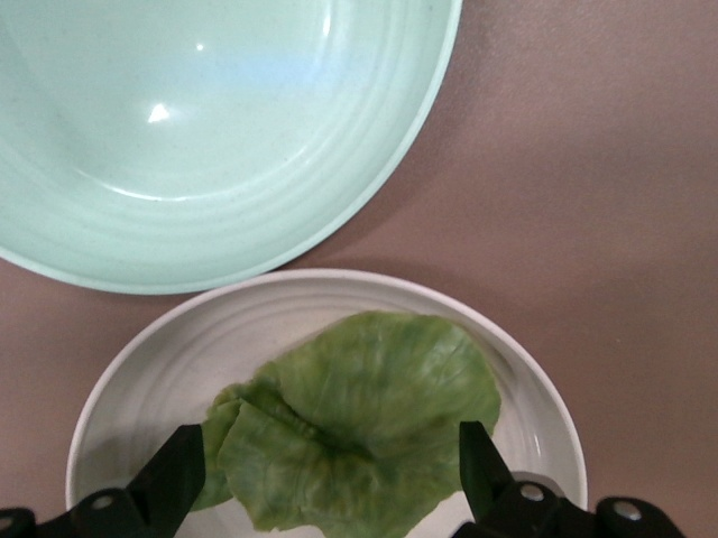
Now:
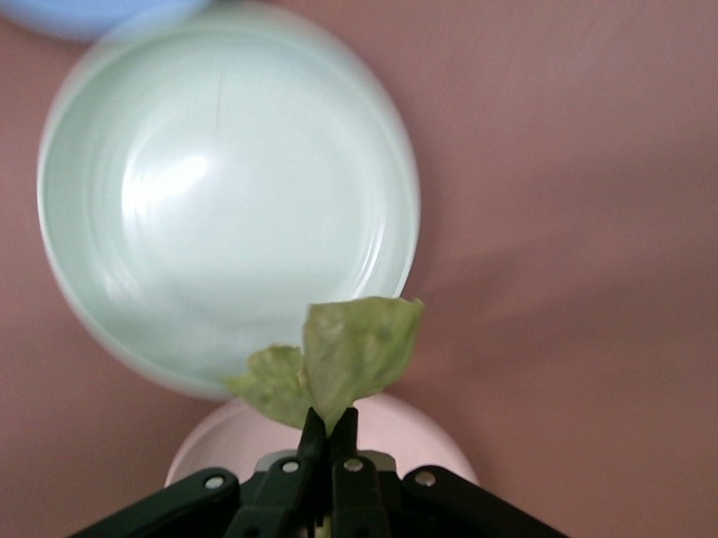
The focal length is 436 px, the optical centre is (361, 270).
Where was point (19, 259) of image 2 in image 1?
out of view
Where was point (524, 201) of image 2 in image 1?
out of view
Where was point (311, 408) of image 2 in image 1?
on the gripper
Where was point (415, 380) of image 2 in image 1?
[472, 261]
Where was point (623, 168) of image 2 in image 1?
out of view
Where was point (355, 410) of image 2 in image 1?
on the gripper
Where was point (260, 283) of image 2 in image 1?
[211, 103]
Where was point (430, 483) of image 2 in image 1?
on the gripper
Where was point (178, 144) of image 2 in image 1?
out of view
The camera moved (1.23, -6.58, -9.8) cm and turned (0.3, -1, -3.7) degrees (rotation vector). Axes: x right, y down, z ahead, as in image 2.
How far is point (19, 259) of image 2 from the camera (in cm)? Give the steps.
In image 1: out of view, so can't triangulate
Estimated depth ≈ 25.5 cm
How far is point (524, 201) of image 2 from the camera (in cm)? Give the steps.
In image 1: out of view, so can't triangulate
Estimated depth ≈ 23.7 cm
